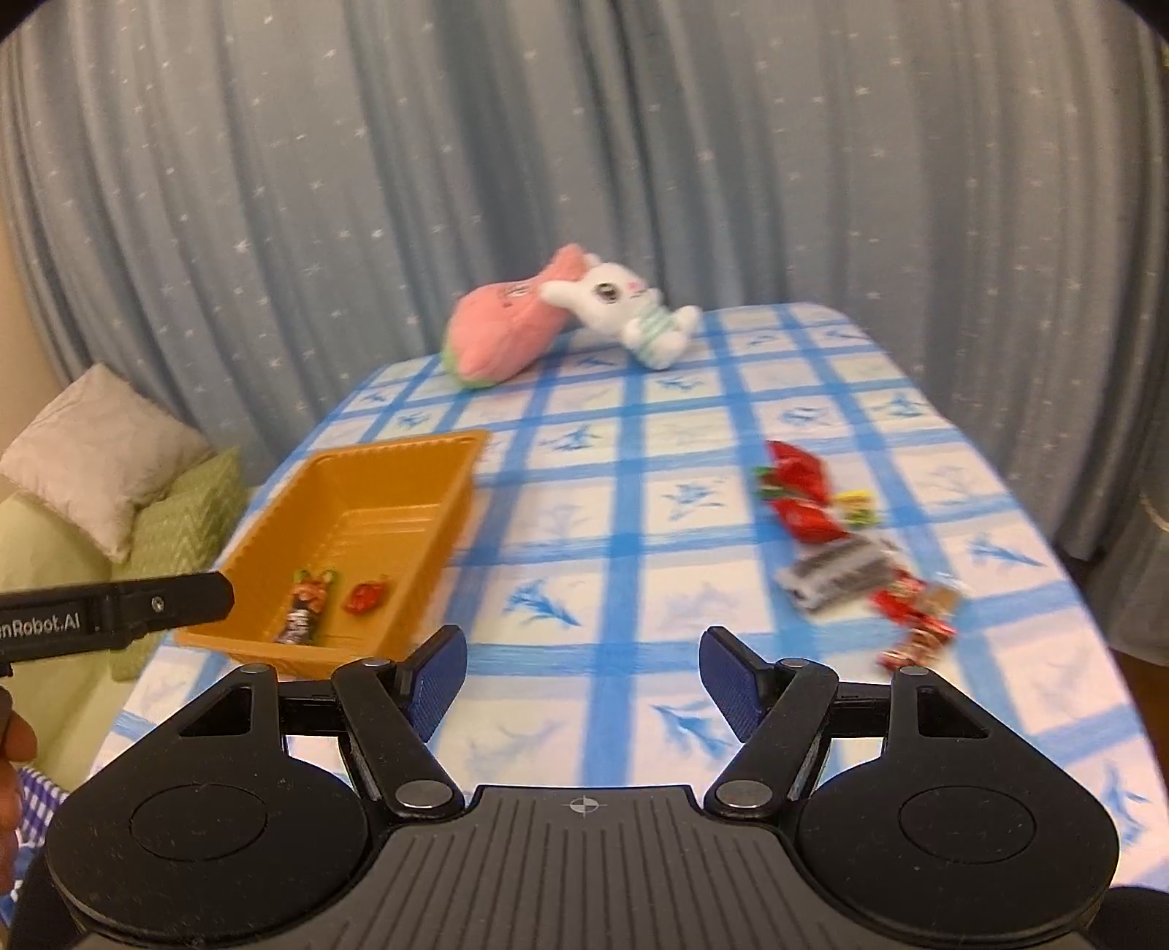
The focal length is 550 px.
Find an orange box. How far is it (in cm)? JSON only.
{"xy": [363, 512], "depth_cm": 53.8}
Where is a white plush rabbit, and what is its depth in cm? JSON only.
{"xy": [611, 298], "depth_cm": 62.4}
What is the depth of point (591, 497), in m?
0.487
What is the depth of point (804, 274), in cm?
83.2
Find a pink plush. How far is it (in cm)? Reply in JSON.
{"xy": [501, 324], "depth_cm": 66.4}
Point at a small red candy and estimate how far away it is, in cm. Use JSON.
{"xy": [805, 519], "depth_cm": 36.9}
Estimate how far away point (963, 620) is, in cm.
29.1
